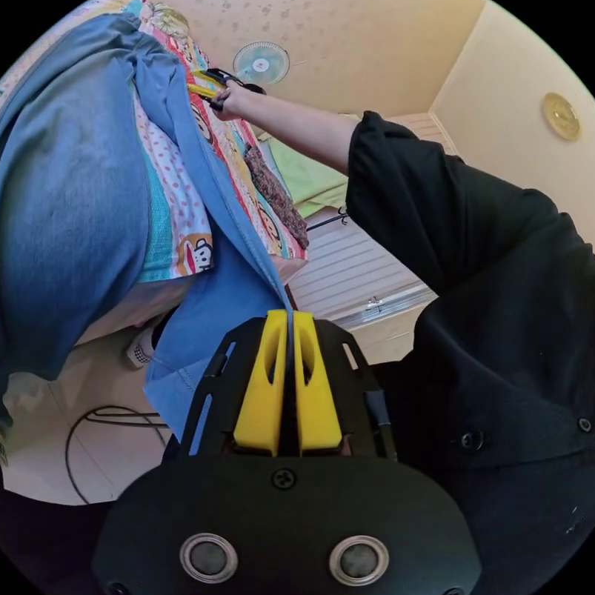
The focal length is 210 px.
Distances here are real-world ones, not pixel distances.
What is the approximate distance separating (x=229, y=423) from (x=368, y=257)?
2362 mm

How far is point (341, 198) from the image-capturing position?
1.948 m

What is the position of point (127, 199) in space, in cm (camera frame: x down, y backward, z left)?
(-8.9, -13.6, 14.7)

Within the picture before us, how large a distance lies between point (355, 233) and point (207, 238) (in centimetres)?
213.5

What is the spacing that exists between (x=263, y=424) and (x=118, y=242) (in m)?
0.179

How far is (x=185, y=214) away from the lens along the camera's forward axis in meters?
0.227

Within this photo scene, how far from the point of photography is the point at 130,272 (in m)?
0.157

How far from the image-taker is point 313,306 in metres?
2.561

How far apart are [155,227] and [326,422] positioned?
222 millimetres

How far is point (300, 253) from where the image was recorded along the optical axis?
3.184 feet

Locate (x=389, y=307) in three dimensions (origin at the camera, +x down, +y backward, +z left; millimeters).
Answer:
(78, -1667, -777)

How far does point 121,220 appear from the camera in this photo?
0.432 ft

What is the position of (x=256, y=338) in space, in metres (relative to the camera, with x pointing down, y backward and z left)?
(0.020, -0.097, 0.020)

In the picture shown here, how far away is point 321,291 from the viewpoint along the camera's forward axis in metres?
2.501

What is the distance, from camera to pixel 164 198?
7.42 inches

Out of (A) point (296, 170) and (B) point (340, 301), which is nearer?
(A) point (296, 170)

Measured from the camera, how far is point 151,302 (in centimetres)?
26.9

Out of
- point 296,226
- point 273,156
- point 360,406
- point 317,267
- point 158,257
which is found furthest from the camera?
point 317,267

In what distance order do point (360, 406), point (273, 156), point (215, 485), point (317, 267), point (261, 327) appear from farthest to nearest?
1. point (317, 267)
2. point (273, 156)
3. point (261, 327)
4. point (360, 406)
5. point (215, 485)

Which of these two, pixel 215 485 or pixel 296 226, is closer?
pixel 215 485

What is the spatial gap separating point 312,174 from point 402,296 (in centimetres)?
137.1

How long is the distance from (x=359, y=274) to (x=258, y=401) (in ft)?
7.773

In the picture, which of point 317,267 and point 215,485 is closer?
point 215,485
